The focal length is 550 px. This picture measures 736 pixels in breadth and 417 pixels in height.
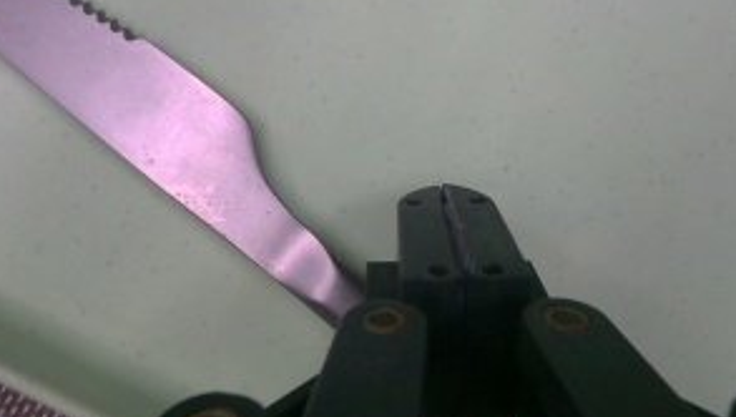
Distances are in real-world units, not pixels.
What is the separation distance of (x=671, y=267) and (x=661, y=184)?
18mm

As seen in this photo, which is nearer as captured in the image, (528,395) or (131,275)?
(528,395)

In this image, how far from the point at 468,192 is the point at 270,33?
0.053m

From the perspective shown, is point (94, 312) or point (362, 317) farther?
point (94, 312)

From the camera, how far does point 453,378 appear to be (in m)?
0.078

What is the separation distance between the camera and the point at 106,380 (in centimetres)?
11.2

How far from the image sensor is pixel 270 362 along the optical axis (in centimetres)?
11.3

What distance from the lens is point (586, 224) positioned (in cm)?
11.5

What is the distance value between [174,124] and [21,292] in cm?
4.5

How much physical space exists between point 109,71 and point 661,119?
0.118 m

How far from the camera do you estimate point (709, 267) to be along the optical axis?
0.116 metres

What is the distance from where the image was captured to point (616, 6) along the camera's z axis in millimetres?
116

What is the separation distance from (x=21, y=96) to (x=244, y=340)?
0.221ft

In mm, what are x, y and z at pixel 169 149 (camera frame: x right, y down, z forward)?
(-40, -12, 113)

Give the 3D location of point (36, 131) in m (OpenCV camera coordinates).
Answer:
(-0.067, -0.016, 0.113)

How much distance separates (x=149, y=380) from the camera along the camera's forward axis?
0.112 meters

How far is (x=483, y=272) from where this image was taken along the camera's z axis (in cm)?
7.6

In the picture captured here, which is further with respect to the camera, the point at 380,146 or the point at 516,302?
the point at 380,146

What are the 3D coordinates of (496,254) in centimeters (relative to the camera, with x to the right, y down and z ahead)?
(1.9, 0.7, 8.0)

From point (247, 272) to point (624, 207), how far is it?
3.20 inches

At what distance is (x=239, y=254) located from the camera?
0.114 meters
